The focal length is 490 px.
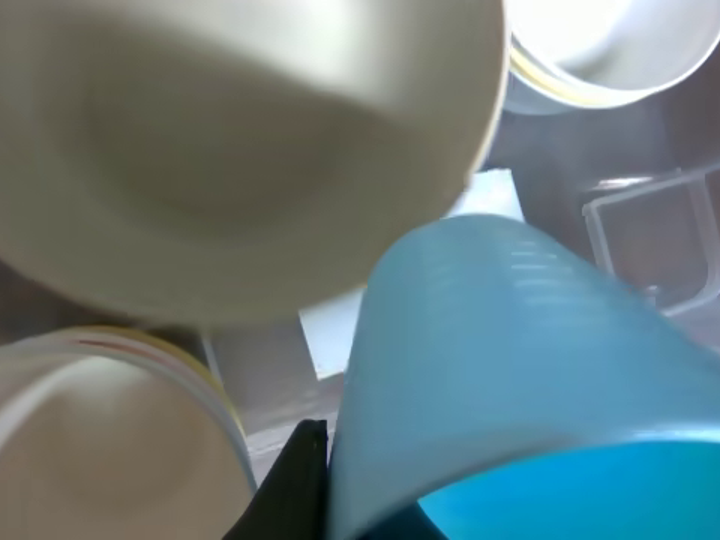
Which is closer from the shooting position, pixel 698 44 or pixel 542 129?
pixel 698 44

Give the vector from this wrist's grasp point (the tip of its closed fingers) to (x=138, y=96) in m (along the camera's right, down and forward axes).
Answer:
(-0.075, -0.099, 0.082)

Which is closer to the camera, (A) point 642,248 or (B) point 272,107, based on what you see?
(B) point 272,107

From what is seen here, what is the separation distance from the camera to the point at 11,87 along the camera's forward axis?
142 millimetres

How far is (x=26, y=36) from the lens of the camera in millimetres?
146

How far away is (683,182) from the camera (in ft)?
0.938

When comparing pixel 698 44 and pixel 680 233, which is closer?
pixel 698 44

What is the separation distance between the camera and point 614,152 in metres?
0.274

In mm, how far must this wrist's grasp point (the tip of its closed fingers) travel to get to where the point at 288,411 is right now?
130

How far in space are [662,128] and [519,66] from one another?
0.467 ft

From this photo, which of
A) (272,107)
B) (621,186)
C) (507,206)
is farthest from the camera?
(621,186)

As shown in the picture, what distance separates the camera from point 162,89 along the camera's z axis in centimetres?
18.0

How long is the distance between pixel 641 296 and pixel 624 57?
125 millimetres

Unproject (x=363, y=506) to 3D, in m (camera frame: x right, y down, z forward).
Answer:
(0.000, 0.030, 0.062)

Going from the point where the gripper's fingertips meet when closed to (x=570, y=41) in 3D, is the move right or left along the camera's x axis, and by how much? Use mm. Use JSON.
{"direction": "right", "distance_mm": 105}

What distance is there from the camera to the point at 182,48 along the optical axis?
7.12 inches

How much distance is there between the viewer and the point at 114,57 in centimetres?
17.1

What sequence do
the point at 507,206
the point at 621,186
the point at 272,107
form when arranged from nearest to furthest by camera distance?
the point at 272,107 < the point at 507,206 < the point at 621,186

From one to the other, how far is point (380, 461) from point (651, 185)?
27.5 centimetres

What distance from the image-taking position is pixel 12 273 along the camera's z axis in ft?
0.640

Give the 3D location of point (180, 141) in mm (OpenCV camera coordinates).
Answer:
(-69, -49, 183)

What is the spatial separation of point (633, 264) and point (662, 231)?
0.027 meters

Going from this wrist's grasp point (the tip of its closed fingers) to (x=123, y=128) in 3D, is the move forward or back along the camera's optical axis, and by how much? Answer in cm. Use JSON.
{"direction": "forward", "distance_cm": 8.0}

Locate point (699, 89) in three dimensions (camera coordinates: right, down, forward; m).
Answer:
(0.194, -0.104, 0.292)

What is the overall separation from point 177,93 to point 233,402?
0.131 meters

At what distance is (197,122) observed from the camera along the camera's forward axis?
0.185 meters

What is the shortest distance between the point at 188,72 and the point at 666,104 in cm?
26.0
